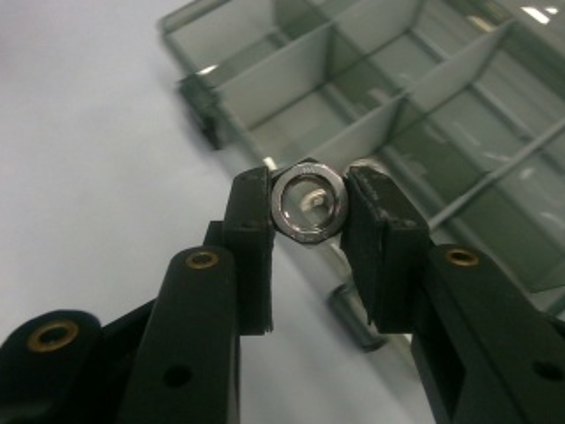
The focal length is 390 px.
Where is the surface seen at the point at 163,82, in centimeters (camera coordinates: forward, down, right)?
(21.5, -7.3, -6.7)

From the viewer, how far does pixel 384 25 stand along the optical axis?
0.653 feet

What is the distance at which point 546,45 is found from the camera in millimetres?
165

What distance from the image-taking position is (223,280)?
67mm

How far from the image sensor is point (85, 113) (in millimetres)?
210

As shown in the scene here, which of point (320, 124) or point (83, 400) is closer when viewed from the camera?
point (83, 400)

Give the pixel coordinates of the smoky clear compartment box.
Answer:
[440, 115]

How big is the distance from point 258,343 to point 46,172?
5.52 inches

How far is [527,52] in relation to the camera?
0.174 metres

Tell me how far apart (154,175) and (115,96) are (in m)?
0.057

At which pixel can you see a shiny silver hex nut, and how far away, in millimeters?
(309, 202), 96 millimeters

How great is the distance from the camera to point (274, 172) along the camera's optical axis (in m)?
0.101

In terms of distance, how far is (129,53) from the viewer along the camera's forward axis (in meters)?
0.223

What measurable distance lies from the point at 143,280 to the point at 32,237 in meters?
0.062

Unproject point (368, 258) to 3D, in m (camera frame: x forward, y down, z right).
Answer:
(0.080, 0.010, 0.018)

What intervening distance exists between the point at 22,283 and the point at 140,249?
0.186 ft

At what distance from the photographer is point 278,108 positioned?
0.199m

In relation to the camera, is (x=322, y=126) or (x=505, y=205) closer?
(x=505, y=205)

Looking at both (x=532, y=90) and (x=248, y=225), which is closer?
(x=248, y=225)
